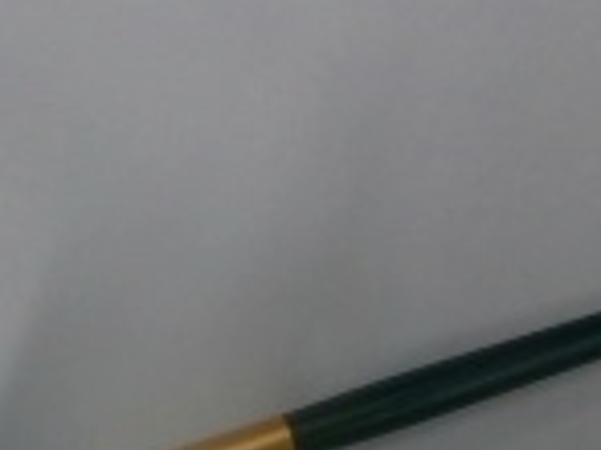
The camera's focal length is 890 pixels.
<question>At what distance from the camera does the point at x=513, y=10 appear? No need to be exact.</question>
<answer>Approx. 16cm</answer>
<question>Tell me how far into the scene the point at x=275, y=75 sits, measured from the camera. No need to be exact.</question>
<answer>Approx. 15cm</answer>
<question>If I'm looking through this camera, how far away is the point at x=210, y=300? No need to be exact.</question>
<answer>Approx. 14cm</answer>
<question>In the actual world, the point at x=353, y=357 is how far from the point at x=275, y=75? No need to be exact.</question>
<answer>Approx. 5cm</answer>
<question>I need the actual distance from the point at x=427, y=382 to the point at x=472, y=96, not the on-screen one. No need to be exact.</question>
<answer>Approx. 5cm</answer>
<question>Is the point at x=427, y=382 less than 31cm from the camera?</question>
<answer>Yep</answer>
